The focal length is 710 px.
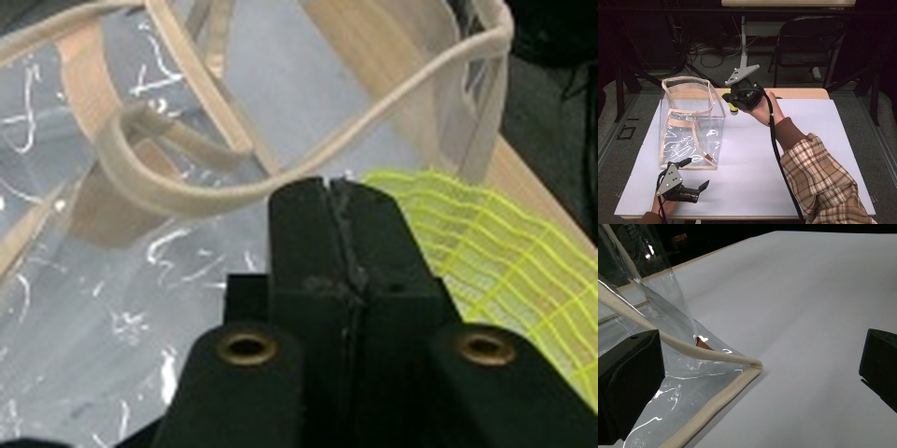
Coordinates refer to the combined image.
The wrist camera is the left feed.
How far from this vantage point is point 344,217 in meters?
0.108

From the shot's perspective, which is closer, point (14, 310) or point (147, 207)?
point (147, 207)

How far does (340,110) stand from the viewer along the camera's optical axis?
19.00 inches

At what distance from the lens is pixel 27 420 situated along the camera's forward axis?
32.0 centimetres

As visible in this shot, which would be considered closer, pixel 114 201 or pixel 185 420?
pixel 185 420

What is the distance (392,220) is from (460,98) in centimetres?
16.7

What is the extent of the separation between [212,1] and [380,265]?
305 mm

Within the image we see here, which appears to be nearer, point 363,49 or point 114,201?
point 114,201

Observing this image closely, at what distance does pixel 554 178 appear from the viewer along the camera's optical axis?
4.638 ft

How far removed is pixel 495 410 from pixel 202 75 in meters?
0.280

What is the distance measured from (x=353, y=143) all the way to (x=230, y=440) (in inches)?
5.72

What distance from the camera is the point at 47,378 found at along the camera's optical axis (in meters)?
0.332

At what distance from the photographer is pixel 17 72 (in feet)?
1.133

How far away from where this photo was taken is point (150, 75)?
34.7 centimetres

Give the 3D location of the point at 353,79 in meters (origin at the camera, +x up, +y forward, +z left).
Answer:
(0.105, 0.507, -0.039)

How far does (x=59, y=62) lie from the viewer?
0.356 m

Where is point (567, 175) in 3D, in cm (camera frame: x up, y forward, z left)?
(9.9, 143.0, -53.7)

